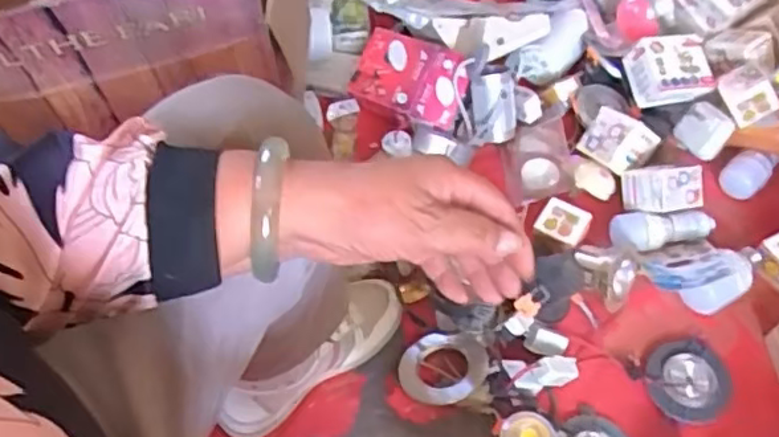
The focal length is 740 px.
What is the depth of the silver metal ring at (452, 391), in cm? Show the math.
Edges: (397, 369), (489, 369)
Real span ≈ 10.0 cm
Span in pixels = 489 - 397 = 92 px
Distance from the camera = focal length × real span / span in pixels = 740 × 10.0 / 92 = 80.4 cm
